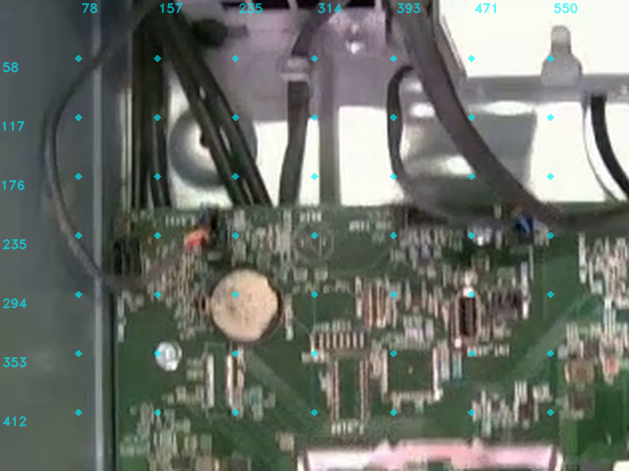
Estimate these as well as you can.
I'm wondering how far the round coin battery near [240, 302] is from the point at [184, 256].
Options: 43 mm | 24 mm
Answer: 24 mm
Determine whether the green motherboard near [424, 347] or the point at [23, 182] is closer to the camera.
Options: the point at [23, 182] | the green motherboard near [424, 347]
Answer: the point at [23, 182]
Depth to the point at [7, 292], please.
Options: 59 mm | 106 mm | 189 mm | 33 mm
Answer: 189 mm
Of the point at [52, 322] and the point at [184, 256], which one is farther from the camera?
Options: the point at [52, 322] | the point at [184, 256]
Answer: the point at [184, 256]
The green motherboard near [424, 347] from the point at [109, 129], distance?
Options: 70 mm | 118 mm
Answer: 118 mm
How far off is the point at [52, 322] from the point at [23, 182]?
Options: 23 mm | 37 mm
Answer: 37 mm
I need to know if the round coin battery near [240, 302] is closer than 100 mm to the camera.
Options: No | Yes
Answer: No
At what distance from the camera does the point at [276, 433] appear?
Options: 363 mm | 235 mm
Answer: 235 mm
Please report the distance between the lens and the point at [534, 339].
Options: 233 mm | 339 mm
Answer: 233 mm
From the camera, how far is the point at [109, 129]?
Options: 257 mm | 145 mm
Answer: 257 mm
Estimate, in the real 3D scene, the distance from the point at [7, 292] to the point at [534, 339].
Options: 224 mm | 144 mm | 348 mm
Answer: 144 mm
